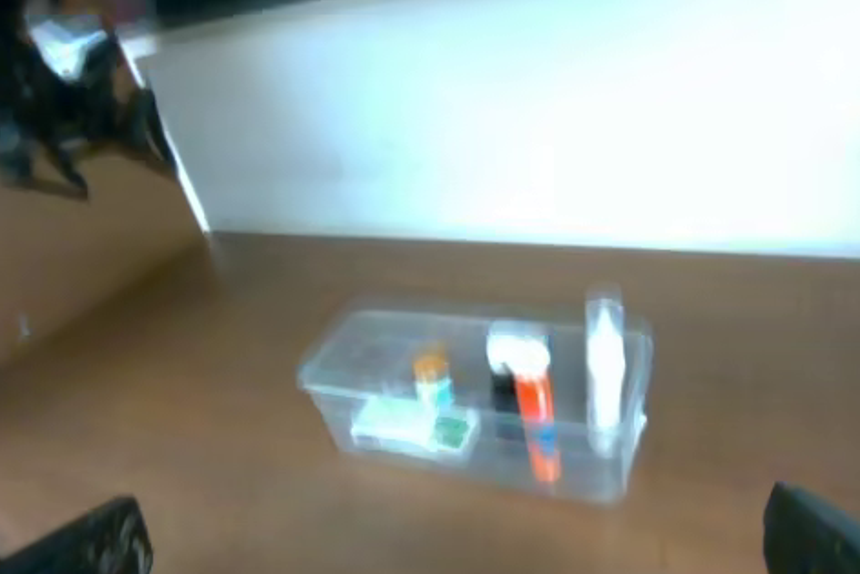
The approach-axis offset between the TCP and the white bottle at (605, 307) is 37.9 cm.
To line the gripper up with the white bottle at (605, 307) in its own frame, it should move 14.2 cm to the right and 13.0 cm down.
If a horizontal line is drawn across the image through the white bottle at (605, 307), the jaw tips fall below it.
